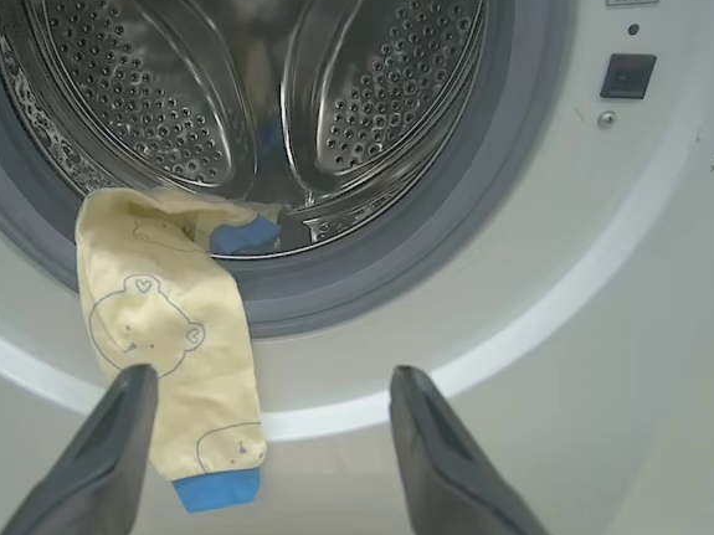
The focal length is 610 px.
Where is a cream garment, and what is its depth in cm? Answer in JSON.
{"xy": [159, 294], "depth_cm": 37.6}
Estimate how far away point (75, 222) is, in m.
0.377
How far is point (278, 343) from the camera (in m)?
0.405
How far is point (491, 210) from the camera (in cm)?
34.2
